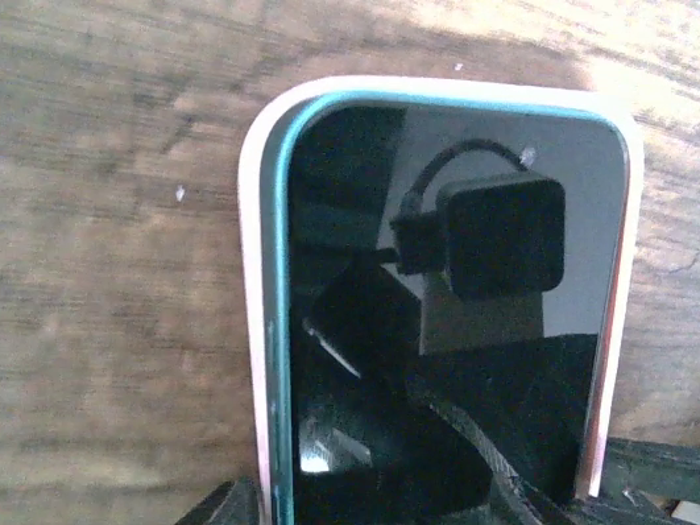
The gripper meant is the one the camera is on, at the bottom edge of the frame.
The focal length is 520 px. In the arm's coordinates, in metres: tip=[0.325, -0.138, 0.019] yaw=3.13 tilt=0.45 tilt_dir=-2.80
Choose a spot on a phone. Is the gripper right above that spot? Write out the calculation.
Phone: pixel (437, 224)
Spot straight below the gripper: (372, 508)
Error right in the image ≈ 0.011 m
Error up in the image ≈ 0.051 m
Image right, in the arm's axes = (cos(yaw), sin(yaw)) = (cos(3.13), sin(3.13)) = (-1.000, 0.012)
Image up, in the arm's axes = (-sin(yaw), cos(yaw)) = (-0.012, -1.000)
Move = error right · image right + error up · image up = 0.011 · (-1.000, 0.012) + 0.051 · (-0.012, -1.000) = (-0.012, -0.051) m
Target = tip + move = (0.325, -0.138) + (-0.012, -0.051) = (0.313, -0.189) m
Distance to move = √((-0.012)² + (-0.051)²) = 0.052 m
Lined up (within 0.02 m)? 0.052 ≥ 0.02, so no
